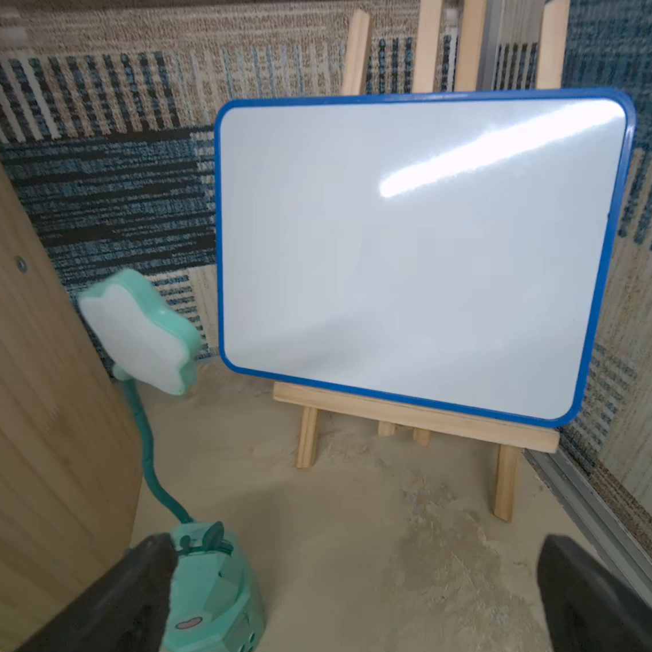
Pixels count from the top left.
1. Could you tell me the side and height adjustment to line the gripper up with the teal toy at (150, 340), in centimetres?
Left by 7 cm; up by 3 cm
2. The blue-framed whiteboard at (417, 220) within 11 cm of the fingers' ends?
No
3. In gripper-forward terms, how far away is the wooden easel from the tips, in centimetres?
17 cm
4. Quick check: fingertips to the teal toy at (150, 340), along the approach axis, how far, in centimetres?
6 cm
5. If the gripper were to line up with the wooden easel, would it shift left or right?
Right
